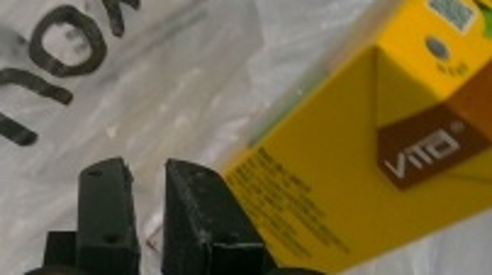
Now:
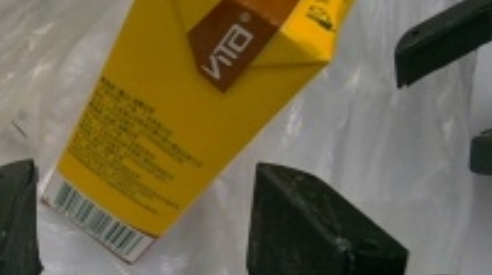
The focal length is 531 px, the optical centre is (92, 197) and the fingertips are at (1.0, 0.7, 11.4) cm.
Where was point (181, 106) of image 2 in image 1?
[345, 193]
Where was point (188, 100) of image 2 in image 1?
[355, 190]
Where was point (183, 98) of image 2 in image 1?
[350, 186]
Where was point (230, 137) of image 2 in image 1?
[392, 233]
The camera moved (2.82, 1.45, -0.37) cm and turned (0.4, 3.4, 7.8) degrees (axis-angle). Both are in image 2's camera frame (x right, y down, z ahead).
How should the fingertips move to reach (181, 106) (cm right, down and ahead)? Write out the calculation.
Same point in image 1: (345, 193)
Lens distortion: small
With the camera's turn undone = (345, 193) rotated by (-0.4, -3.4, -7.8) degrees = (305, 165)
Shift in x = 305 − 181 = 124 px
Pixels from centre = 305 − 92 = 213 px
Depth = (focal length × move right − pixels from centre × move ahead) / shift = (531 × 2.82 − 213 × (-0.37)) / 124 = (1497.42 − (-78.81)) / 124 = 1576.23 / 124 = 12.7 cm
Right of the camera = (x − centre x) × depth / focal length = (181 − 92) × 12.7 / 531 = 2.1 cm
Down from the camera = (y − centre y) × depth / focal length = (106 − 197) × 12.7 / 531 = -2.2 cm
From the fingertips = (right, down, depth) − fingertips = (2.1, -2.2, 12.7) − (1.0, 0.7, 11.4) = (1.1, -2.9, 1.3) cm
Would closing now pinch that exact spot? no
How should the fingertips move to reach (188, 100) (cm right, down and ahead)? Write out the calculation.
Same point in image 1: (355, 190)
Lens distortion: small
With the camera's turn undone = (355, 190) rotated by (-0.4, -3.4, -7.8) degrees = (314, 161)
Shift in x = 314 − 188 = 126 px
Pixels from centre = 314 − 92 = 222 px
Depth = (focal length × move right − pixels from centre × move ahead) / shift = (531 × 2.82 − 222 × (-0.37)) / 126 = (1497.42 − (-82.14)) / 126 = 1579.56 / 126 = 12.5 cm
Right of the camera = (x − centre x) × depth / focal length = (188 − 92) × 12.5 / 531 = 2.3 cm
Down from the camera = (y − centre y) × depth / focal length = (100 − 197) × 12.5 / 531 = -2.3 cm
From the fingertips = (right, down, depth) − fingertips = (2.3, -2.3, 12.5) − (1.0, 0.7, 11.4) = (1.3, -3.0, 1.1) cm
Would closing now pinch that exact spot? no
